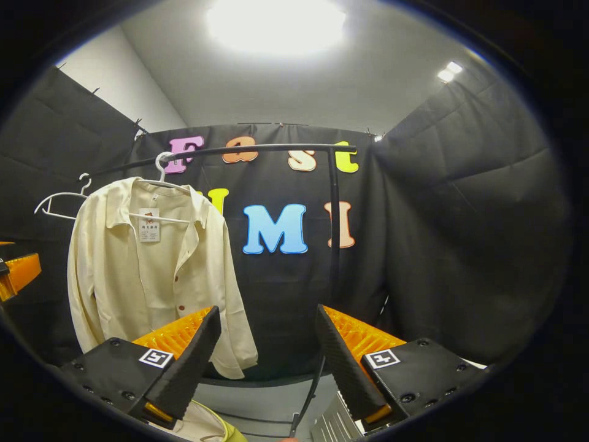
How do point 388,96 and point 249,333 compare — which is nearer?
point 249,333

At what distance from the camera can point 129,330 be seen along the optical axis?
0.290m

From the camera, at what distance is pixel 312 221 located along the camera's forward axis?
1089 mm

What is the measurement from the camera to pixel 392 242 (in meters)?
0.989

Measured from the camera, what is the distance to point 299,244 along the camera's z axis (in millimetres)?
1051

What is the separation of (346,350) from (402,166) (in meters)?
1.138

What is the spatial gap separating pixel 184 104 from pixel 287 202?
2.684 m

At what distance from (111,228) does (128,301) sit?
0.205 meters

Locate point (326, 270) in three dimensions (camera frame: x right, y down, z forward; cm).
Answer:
(17.9, 30.6, 104.5)

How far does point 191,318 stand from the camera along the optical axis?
0.363 feet

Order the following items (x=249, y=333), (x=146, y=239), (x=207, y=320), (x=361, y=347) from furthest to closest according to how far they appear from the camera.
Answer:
(x=249, y=333) → (x=146, y=239) → (x=207, y=320) → (x=361, y=347)

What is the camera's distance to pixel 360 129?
1342 millimetres

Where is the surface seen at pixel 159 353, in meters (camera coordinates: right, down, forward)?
(-0.061, 0.072, 0.056)

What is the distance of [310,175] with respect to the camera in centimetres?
116.2

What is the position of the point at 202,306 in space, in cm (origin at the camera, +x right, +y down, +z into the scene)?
(-24.0, 26.0, 43.9)

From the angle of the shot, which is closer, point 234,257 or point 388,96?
point 234,257

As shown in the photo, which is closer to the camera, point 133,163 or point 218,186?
point 133,163

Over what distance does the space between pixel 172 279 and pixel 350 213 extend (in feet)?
3.209

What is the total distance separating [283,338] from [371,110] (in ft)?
10.872

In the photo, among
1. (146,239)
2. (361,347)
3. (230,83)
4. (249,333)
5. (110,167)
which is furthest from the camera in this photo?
(230,83)

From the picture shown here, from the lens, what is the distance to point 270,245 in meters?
1.038

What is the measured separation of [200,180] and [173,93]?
89.49 inches

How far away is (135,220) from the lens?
343mm
